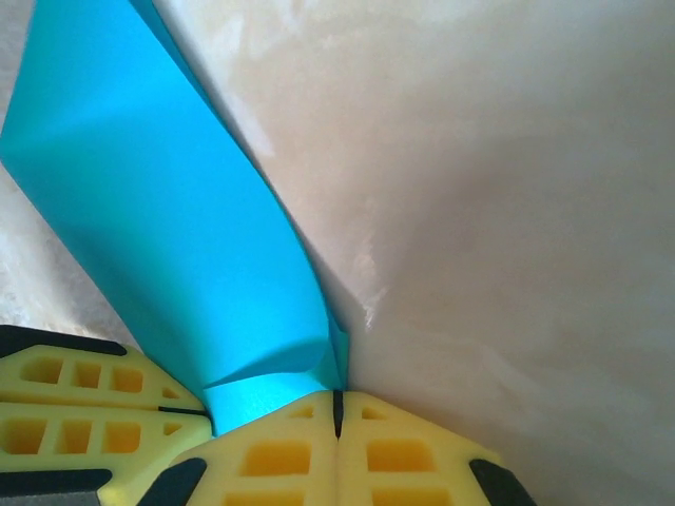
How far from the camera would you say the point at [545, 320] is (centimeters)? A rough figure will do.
6
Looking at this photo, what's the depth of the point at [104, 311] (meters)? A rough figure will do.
0.16
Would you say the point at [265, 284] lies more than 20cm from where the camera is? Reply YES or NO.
NO.
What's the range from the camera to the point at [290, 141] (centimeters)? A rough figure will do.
8
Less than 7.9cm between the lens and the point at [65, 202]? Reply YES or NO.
NO.
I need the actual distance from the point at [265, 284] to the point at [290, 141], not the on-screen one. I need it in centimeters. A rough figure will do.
3
